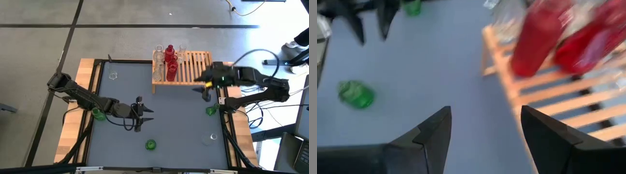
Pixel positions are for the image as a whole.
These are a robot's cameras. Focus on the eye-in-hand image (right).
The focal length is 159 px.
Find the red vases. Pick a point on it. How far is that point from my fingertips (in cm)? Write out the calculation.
Where the fingertips would meet: at (486, 113), depth ≈ 10.9 cm
Red vases: at (536, 44), depth ≈ 19.8 cm
Ahead = object depth - fingertip depth = 19.8 - 10.9 = 8.9 cm
Right of the fingertips ≈ 7.3 cm
Down from the fingertips ≈ -7.2 cm
Straight-line distance = sqrt(ahead^2 + right^2 + down^2) = sqrt(8.9^2 + 7.3^2 + (-7.2)^2) = 13.6 cm
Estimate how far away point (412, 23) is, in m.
0.576
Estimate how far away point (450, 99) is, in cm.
43.9
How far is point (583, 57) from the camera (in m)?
0.241
